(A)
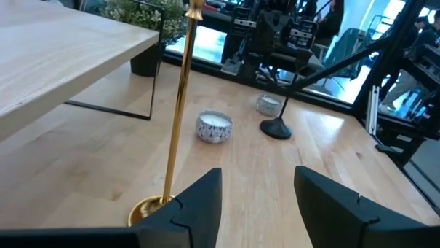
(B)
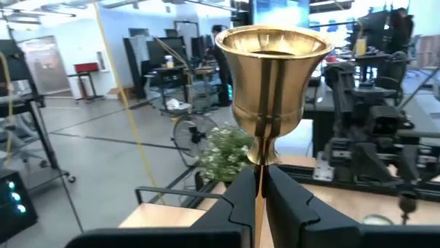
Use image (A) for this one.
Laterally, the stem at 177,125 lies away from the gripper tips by 5.6 centimetres left.
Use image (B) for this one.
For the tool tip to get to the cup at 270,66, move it 0.1 centimetres right, 5.0 centimetres up and 2.1 centimetres back.
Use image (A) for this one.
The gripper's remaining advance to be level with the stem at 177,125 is 8.2 centimetres.
